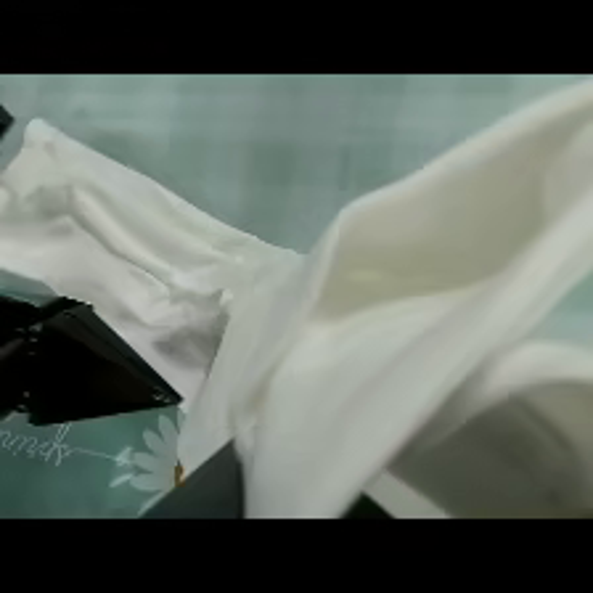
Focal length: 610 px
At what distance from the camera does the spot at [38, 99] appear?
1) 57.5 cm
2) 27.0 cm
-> 1
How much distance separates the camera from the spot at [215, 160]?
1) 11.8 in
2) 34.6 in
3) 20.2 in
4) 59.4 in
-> 3
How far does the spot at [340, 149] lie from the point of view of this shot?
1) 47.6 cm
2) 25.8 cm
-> 1
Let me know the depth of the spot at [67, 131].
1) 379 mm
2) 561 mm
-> 2
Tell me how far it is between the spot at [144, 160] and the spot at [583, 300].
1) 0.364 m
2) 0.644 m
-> 1
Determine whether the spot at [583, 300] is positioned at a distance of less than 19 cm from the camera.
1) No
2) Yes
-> 1
